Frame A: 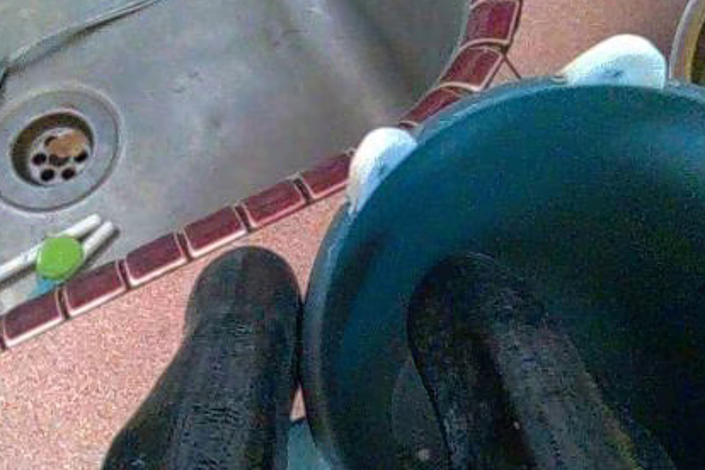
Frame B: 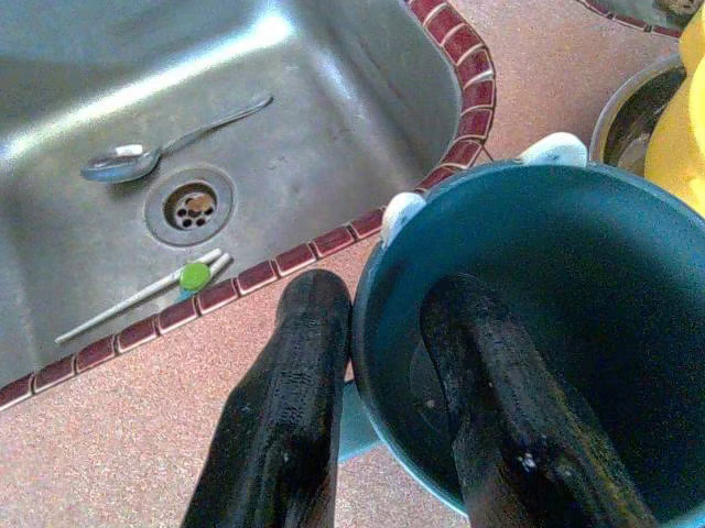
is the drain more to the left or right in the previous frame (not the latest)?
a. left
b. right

a. left

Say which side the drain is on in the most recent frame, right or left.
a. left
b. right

a. left

